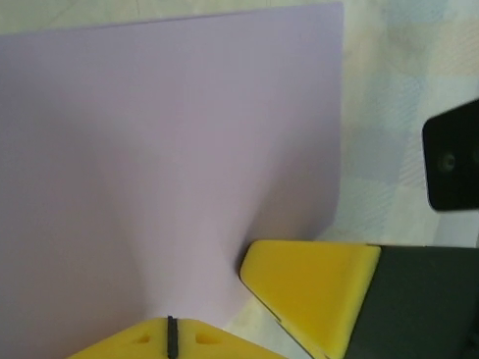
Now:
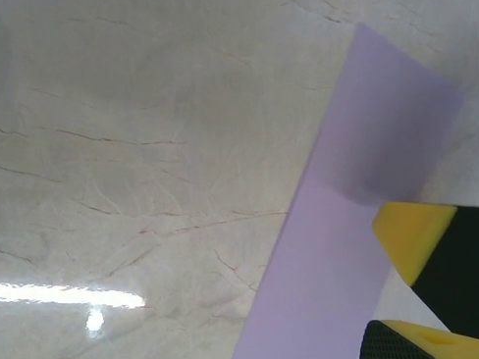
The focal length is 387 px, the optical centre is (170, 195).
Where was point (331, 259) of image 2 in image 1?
[133, 280]
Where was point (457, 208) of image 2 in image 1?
moved
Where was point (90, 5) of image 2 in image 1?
out of view
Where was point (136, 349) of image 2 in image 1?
out of view
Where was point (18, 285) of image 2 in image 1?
out of view
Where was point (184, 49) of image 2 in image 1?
out of view
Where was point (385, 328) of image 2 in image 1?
on the gripper
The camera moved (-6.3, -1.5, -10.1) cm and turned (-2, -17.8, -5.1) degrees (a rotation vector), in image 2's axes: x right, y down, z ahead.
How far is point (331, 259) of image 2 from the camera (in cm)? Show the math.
In image 1: (133, 280)
Lens distortion: small
Without the rotation = (133, 280) rotated by (2, 17.8, 5.1) degrees = (247, 269)
Shift in x = 247 − 331 = -84 px
Pixels from centre = 247 − 170 = 77 px
Depth = (focal length × move right − pixels from centre × move ahead) ÷ shift = (387 × (-6.3) − 77 × (-10.1)) ÷ (-84) = (-2438.1 − (-777.7)) ÷ (-84) = -1660.4 ÷ (-84) = 19.8 cm
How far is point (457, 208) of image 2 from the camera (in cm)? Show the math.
In image 1: it moved, so can't triangulate
Estimated depth ≈ 14.1 cm
